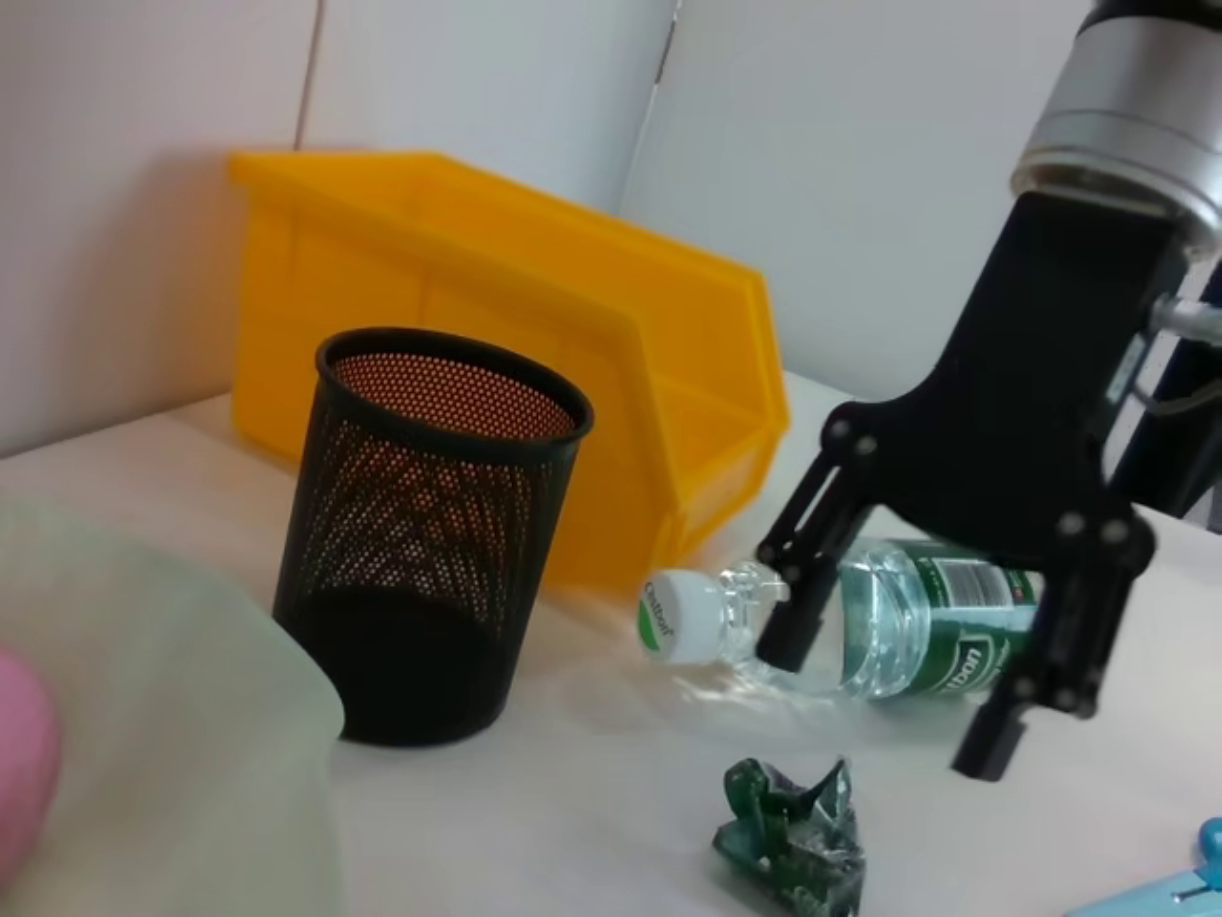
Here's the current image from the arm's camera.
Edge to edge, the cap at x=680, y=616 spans 1 in.
